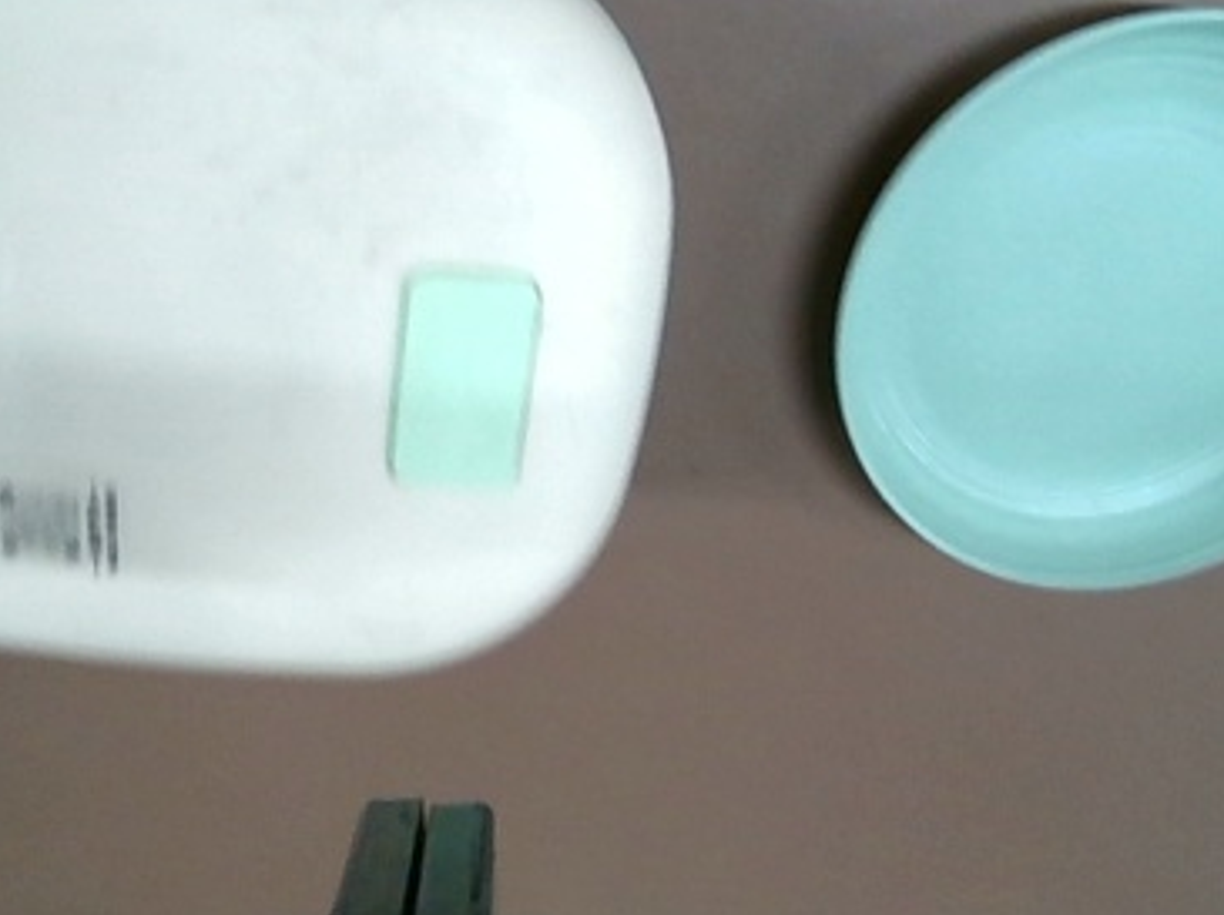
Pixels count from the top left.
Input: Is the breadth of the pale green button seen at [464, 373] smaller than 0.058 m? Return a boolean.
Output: true
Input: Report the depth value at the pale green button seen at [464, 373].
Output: 24.3 cm
